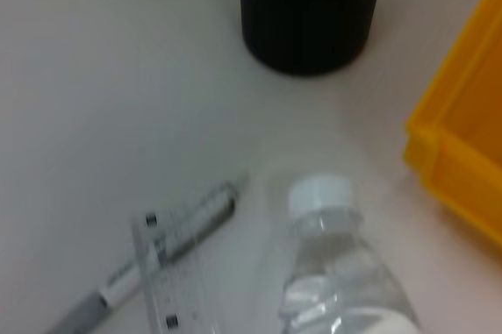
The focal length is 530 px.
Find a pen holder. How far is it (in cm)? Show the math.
Position in the image: (311, 8)
Edge pixels: (240, 15), (372, 15)
Apparent size = 372 - 240 = 132 px
Real size: about 7.6 cm
Distance from the camera = focal length * real size / apparent size = 530 * 7.6 / 132 = 30.5 cm
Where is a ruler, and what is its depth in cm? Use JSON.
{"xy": [176, 315], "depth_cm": 25.2}
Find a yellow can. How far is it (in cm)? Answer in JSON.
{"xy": [474, 131], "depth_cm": 28.5}
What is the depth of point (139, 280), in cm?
25.7
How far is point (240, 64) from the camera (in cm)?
32.8
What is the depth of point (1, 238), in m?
0.279
